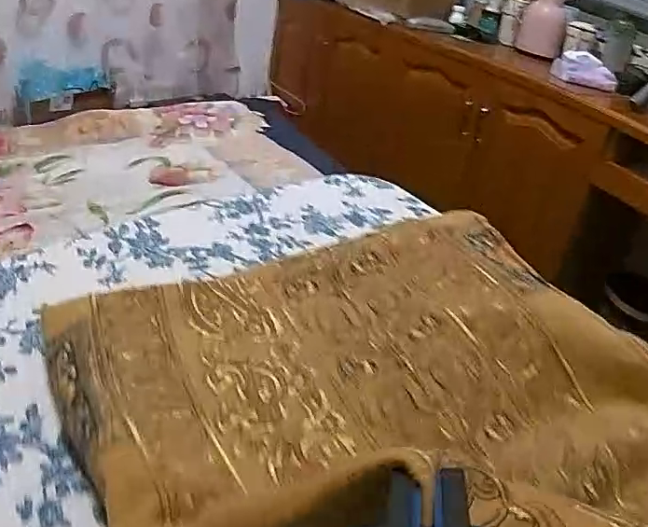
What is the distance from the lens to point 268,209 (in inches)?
18.47

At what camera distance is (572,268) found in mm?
1394

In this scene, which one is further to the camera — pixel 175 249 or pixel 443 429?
pixel 175 249

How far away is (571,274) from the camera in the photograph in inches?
55.37

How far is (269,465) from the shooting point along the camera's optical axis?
241 mm

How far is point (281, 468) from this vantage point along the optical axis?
0.240 meters

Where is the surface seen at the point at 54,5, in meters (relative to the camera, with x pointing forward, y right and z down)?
(1.699, -0.966, -0.909)

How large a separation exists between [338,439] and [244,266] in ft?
0.561

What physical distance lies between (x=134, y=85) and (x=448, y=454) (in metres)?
2.050

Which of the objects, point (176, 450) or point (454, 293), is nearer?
point (176, 450)

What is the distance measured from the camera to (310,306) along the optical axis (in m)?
0.342

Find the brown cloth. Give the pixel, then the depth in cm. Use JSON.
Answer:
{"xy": [341, 360], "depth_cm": 30.6}

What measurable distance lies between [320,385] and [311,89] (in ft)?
6.488

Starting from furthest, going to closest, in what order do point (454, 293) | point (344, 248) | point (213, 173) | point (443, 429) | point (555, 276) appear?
point (555, 276), point (213, 173), point (344, 248), point (454, 293), point (443, 429)

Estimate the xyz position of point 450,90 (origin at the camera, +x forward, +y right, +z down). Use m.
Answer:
(1.553, 0.342, -0.499)

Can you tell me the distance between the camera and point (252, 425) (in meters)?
0.260

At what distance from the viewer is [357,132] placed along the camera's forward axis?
76.72 inches

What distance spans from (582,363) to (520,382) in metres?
0.039
